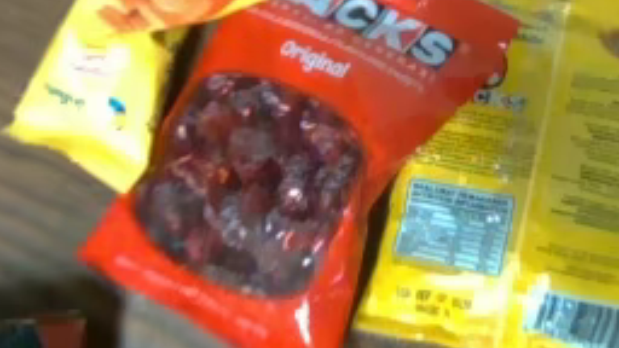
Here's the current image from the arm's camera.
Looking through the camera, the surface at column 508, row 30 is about 316 millimeters away.
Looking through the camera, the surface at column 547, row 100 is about 305 millimeters away.
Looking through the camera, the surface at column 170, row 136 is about 313 millimeters away.
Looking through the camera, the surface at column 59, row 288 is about 327 millimeters away.
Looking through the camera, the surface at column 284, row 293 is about 286 millimeters away.
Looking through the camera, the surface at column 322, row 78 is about 304 millimeters away.
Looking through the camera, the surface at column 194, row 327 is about 323 millimeters away.
